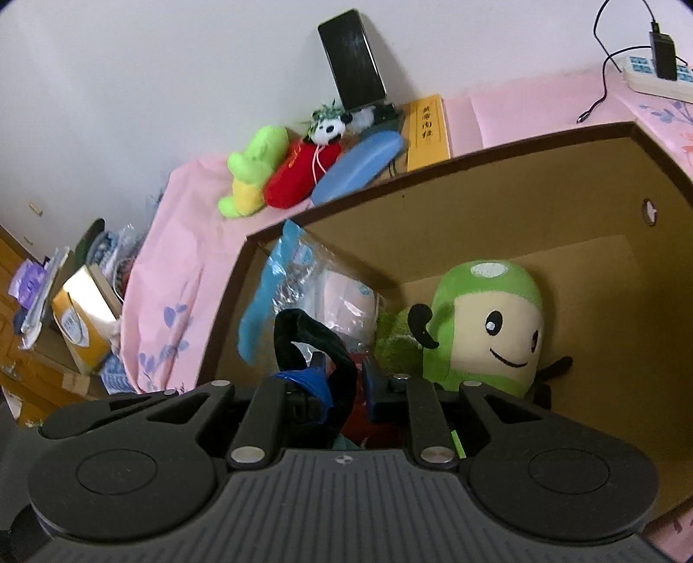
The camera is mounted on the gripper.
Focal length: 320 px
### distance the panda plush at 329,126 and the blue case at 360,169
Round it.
13 cm

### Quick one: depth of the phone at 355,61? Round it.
41 cm

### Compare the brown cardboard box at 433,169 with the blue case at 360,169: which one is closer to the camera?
the brown cardboard box

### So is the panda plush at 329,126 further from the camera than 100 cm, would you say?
no

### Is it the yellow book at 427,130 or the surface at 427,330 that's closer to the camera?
the surface at 427,330

